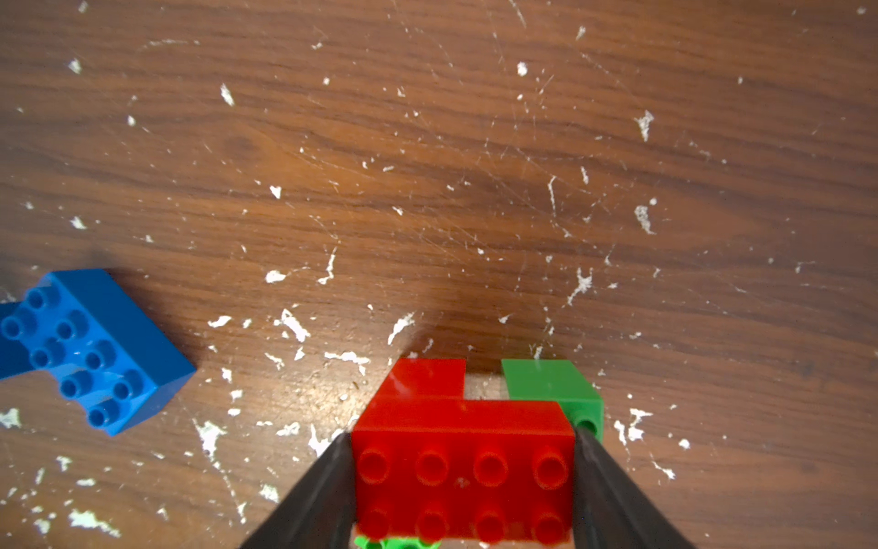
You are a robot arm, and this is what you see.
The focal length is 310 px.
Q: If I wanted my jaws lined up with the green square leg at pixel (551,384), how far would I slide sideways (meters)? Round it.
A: 0.04m right
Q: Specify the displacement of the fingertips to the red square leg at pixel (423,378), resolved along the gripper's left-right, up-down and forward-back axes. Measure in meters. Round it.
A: 0.01m left; 0.00m up; 0.03m forward
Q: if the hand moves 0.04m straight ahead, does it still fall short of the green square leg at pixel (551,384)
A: no
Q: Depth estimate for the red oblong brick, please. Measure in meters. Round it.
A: 0.09m
